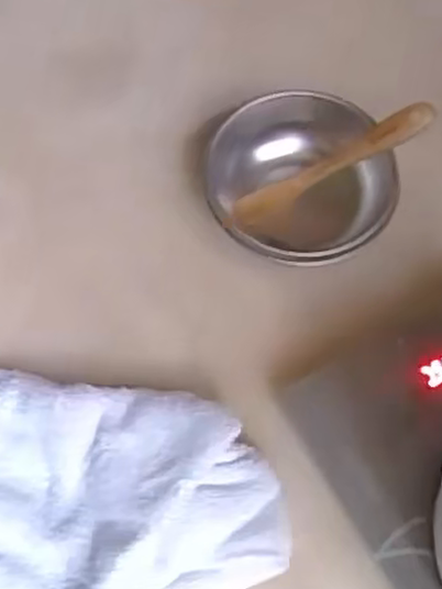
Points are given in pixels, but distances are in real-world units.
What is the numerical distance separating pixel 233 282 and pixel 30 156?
0.168 m

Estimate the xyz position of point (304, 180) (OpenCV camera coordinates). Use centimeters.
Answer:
(5.5, -7.6, 50.9)

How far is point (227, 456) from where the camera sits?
43.4cm

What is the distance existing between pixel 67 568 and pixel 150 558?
0.049m

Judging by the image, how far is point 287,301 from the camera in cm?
47.9

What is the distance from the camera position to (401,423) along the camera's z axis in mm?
439

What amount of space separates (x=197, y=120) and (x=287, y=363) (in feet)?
0.595

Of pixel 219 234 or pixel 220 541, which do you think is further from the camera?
pixel 219 234

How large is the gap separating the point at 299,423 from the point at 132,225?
0.167 meters

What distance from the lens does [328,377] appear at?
1.499 feet

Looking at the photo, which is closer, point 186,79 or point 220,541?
point 220,541

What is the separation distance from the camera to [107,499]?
0.427 m

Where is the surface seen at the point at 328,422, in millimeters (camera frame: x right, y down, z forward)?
(62, 73, 447)

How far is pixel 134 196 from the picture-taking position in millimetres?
514

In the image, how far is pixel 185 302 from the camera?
0.486 meters

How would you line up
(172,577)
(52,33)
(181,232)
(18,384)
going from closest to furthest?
1. (172,577)
2. (18,384)
3. (181,232)
4. (52,33)

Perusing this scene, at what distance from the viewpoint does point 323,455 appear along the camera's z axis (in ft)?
1.448

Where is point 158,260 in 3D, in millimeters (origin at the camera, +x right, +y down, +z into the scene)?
(-39, -22, 497)

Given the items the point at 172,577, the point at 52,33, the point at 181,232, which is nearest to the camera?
the point at 172,577

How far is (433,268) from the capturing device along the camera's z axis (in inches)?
18.87

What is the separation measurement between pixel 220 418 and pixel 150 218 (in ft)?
0.492

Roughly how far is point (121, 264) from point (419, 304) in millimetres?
188

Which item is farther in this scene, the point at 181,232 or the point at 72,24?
the point at 72,24
